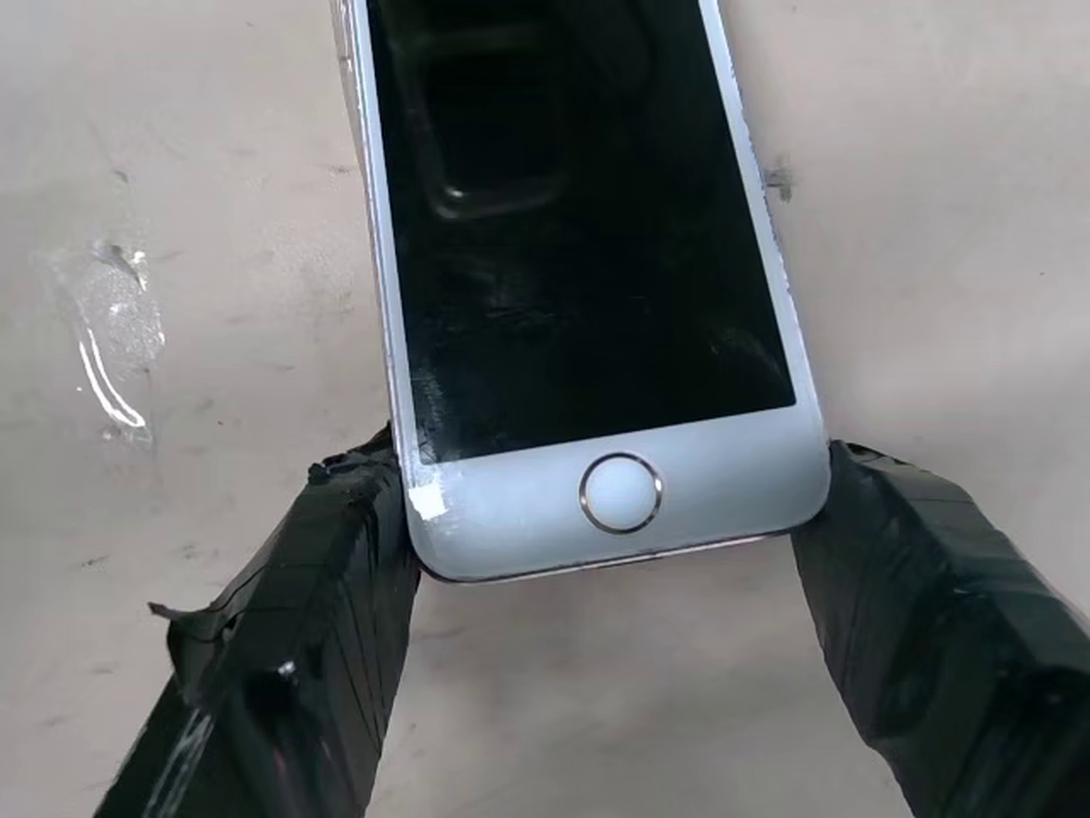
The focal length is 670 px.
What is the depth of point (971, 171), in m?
0.11
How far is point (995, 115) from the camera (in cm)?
11.6
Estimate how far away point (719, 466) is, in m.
0.09
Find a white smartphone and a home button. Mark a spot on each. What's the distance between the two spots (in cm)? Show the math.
White smartphone: at (603, 399), depth ≈ 8.7 cm
Home button: at (622, 486), depth ≈ 8.5 cm
Gap across the image ≈ 1.1 cm
Depth gap = 8.7 - 8.5 = 0.2 cm
Straight-line distance = sqrt(gap across the image^2 + depth gap^2) = sqrt(1.1^2 + 0.2^2) = 1.1 cm
